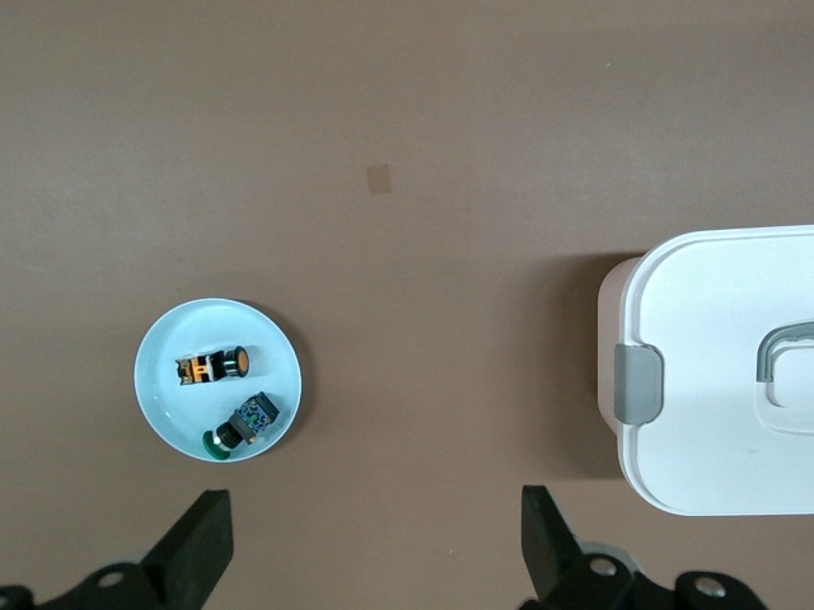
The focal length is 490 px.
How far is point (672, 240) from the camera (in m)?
0.387
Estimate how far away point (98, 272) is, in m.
0.547
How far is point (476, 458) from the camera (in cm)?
56.3
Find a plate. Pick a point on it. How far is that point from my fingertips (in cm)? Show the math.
Where the fingertips would meet: pixel (380, 496), depth: about 16.4 cm
Plate: pixel (205, 324), depth: about 54.8 cm
Forward = object depth - fingertip depth = 54.8 - 16.4 = 38.4 cm
Right of the fingertips: about -21.9 cm
Down from the fingertips: about -4.6 cm
Straight-line distance = sqrt(forward^2 + right^2 + down^2) = sqrt(38.4^2 + (-21.9)^2 + (-4.6)^2) = 44.4 cm
